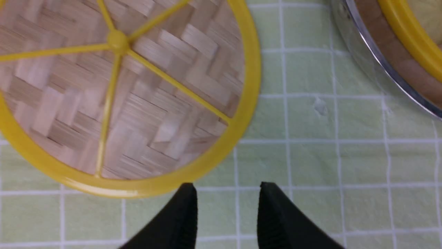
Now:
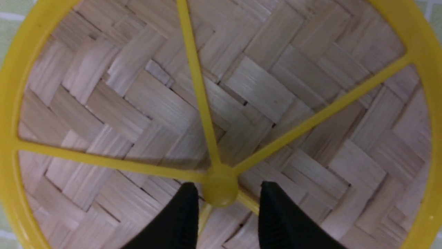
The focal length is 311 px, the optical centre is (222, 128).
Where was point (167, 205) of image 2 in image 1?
on the gripper
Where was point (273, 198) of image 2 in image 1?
on the gripper
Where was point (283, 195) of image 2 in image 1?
on the gripper
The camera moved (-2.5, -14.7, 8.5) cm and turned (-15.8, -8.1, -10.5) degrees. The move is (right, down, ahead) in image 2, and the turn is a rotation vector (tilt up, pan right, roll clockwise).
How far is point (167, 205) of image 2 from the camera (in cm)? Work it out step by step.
Match in image 1: it moves with the camera, so can't triangulate
Depth ≈ 9.5 cm
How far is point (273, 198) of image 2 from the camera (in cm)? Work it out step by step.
Match in image 1: it moves with the camera, so can't triangulate
Depth ≈ 10.0 cm
